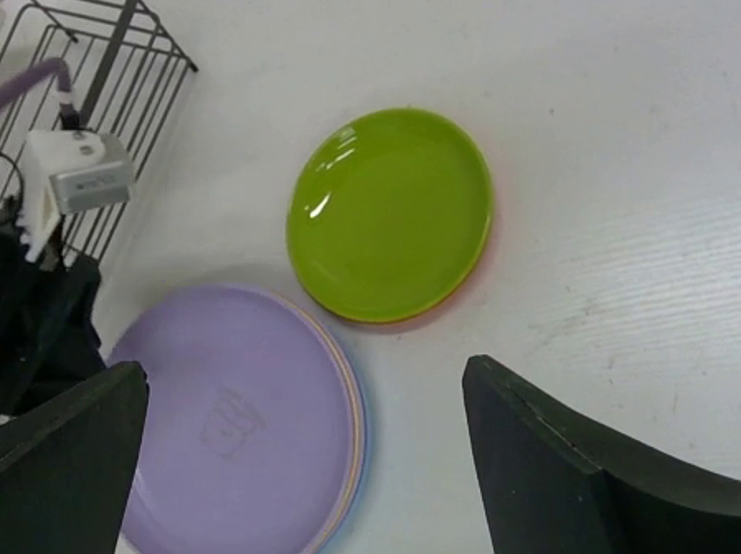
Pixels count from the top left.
Query: Determine whether the lavender plate at (x=245, y=467) is within 8.6 in of the end-effector fingertips. True or false?
Result: False.
Query: From the wrist camera, does the green plate at (x=391, y=208) show up left or right of the gripper?
Result: Right.
Query: Could you estimate how far the green plate at (x=391, y=208) is from the camera?
Result: 17.7 in.
